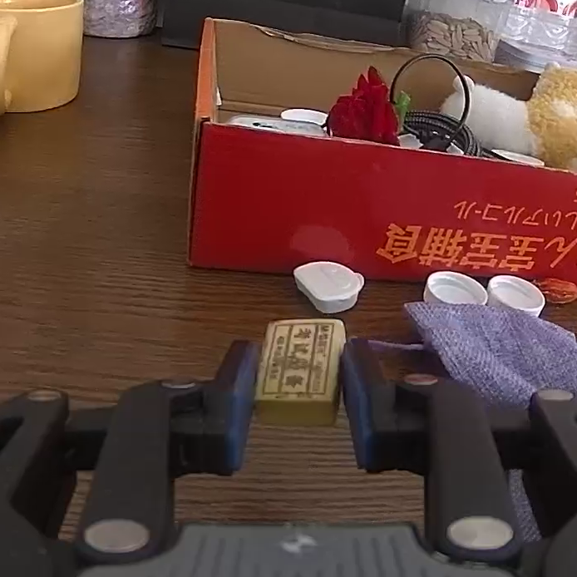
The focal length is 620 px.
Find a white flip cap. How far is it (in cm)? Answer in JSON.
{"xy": [328, 284], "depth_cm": 26.6}
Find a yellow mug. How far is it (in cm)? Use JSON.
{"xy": [22, 48], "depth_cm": 38.6}
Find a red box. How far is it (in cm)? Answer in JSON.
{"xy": [436, 229], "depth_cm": 28.2}
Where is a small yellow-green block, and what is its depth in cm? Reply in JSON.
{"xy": [299, 370], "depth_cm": 13.6}
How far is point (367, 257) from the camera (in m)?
0.285
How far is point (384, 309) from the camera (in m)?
0.276
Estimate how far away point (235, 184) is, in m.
0.259
